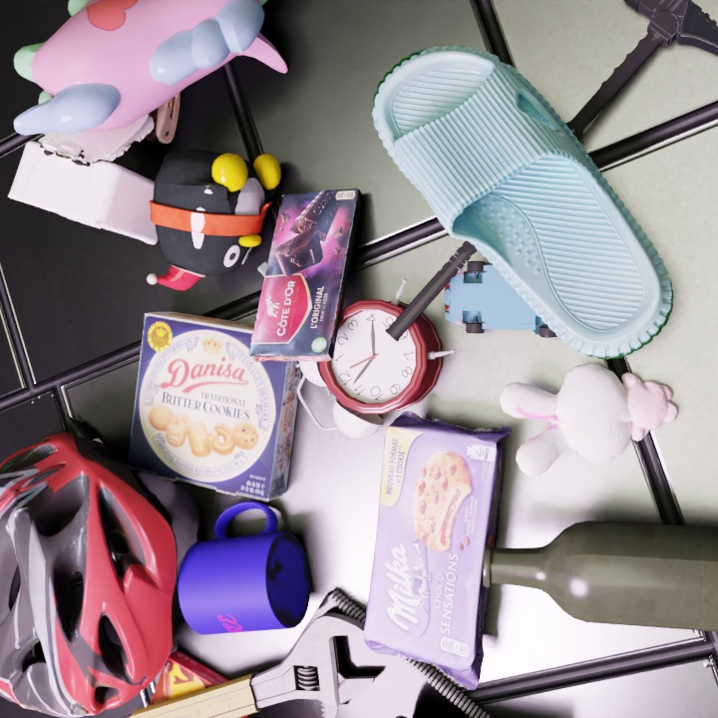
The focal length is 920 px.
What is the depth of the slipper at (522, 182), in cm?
64.4
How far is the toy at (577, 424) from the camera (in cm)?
68.6
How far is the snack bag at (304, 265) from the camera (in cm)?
74.6
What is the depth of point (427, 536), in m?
0.695
